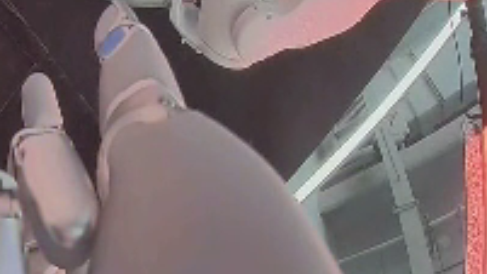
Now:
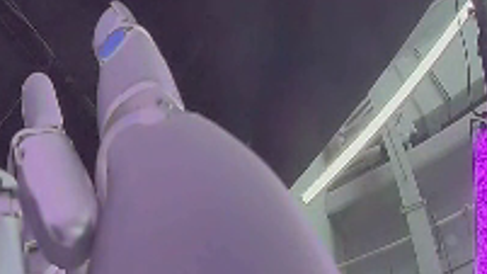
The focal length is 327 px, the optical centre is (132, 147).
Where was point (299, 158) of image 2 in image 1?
[292, 158]
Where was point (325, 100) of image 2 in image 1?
[318, 100]
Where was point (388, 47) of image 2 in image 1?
[382, 47]
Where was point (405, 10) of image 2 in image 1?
[399, 12]
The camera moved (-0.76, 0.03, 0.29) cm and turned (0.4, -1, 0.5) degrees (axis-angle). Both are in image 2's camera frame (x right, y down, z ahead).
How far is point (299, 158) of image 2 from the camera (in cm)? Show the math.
In image 1: (292, 158)
Lens distortion: too large to triangulate
Estimated depth ≈ 122.9 cm
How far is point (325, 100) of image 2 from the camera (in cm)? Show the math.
In image 1: (318, 100)
Lens distortion: too large to triangulate
Estimated depth ≈ 114.8 cm
